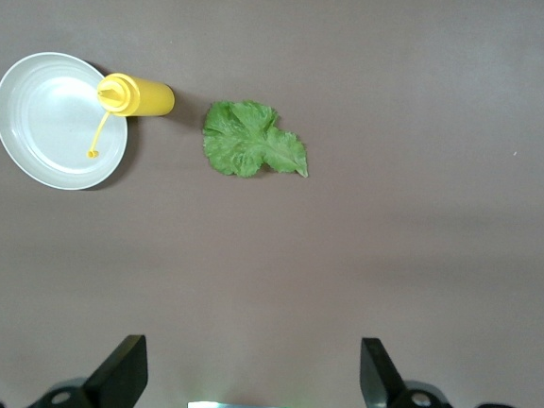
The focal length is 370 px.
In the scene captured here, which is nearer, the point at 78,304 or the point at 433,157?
the point at 433,157

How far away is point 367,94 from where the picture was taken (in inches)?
20.95

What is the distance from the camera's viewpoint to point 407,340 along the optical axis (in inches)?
24.47

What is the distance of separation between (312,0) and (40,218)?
0.549 meters

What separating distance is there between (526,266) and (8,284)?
88.4cm

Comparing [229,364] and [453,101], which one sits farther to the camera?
[229,364]

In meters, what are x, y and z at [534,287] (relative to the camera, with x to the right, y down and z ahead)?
(0.432, 0.138, 0.583)

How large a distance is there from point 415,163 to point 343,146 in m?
0.112

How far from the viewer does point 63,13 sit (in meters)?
0.536

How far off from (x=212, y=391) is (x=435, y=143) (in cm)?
58.3

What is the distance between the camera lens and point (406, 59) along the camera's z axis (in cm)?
51.7

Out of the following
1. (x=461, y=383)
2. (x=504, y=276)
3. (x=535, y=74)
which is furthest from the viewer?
(x=461, y=383)

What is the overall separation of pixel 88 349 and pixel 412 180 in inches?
25.26

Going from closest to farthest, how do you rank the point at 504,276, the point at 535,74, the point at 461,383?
the point at 535,74 → the point at 504,276 → the point at 461,383

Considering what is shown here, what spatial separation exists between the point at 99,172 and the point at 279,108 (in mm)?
294

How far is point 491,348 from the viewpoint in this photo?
614 mm

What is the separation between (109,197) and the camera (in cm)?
59.8

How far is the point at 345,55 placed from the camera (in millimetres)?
522

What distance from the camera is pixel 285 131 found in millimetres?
552

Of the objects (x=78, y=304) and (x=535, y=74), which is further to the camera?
(x=78, y=304)

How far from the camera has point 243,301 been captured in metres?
0.625

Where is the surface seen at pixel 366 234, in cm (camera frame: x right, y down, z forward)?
(15.2, 4.9, 58.2)

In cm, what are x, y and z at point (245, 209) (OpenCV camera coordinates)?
(-4.3, 0.9, 58.6)
